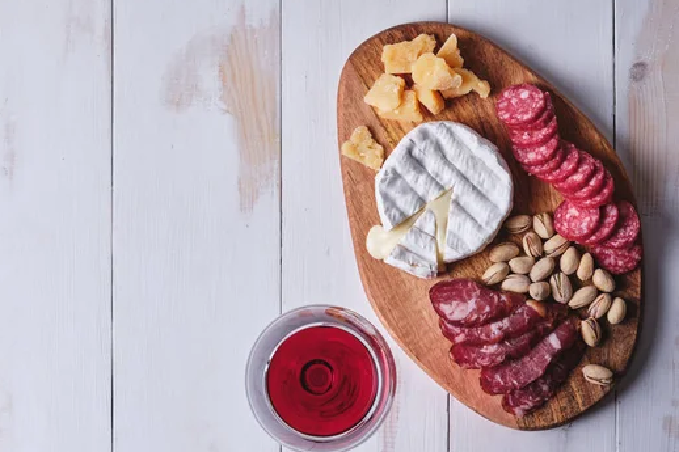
Is the round camembert cheese at pixel (439,198)'s width bigger than 20 cm? (yes/no) -> No
Please give distance of the oval wooden board at pixel (527,199) from the parmesan chunk at pixel (407,53). -> 15.0 cm
What's the span of the oval wooden board at pixel (527,199) along its longest direction? -> 33.6 cm
At what distance from the camera does the round camembert cheese at pixel (439,198) appear? -> 106.1 cm
Does a 1 cm opening suffice to grasp the parmesan chunk at pixel (407,53) across its width? (yes/no) -> No
